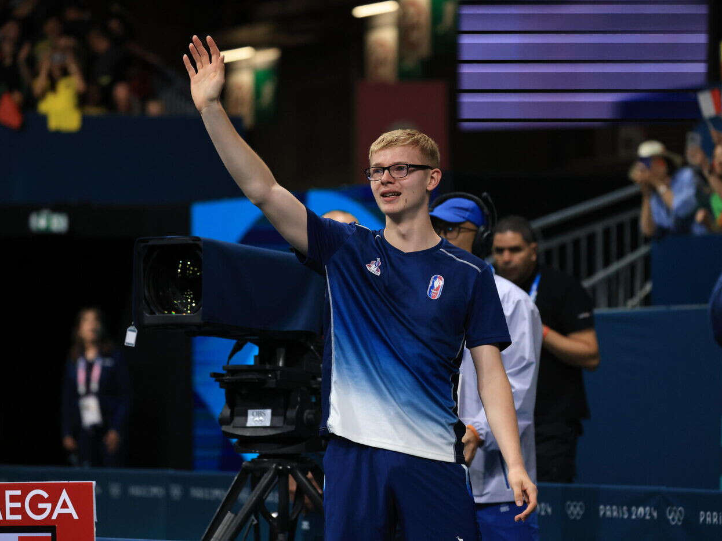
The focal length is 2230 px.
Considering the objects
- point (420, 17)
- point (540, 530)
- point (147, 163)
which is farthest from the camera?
point (420, 17)

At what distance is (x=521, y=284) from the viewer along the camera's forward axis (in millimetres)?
10807

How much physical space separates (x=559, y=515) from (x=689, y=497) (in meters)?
0.86

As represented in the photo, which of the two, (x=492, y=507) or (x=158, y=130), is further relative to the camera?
(x=158, y=130)

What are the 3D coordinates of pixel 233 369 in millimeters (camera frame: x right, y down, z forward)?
(-459, 358, 8082)

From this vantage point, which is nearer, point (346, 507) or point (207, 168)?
point (346, 507)

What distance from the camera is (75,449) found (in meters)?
20.4

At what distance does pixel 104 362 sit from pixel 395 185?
1446 cm

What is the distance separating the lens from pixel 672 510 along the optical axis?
434 inches

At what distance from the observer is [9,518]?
7548 millimetres

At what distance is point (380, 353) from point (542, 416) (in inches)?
172

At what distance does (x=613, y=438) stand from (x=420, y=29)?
1462 centimetres

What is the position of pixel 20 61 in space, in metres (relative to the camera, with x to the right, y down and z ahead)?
(-3.80, -2.33, 24.97)

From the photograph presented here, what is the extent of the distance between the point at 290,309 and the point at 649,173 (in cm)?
1021

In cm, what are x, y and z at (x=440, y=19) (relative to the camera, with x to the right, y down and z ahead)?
(102, -323, 2867)

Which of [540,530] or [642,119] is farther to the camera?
[642,119]

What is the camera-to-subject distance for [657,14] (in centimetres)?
2507

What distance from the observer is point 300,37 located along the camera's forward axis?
3635 cm

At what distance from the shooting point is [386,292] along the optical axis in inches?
245

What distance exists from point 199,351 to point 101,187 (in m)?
3.58

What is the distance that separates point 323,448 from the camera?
8353 mm

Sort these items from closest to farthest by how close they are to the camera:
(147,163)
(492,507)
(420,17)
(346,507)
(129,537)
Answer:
(346,507) → (492,507) → (129,537) → (147,163) → (420,17)

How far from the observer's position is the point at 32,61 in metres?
25.2
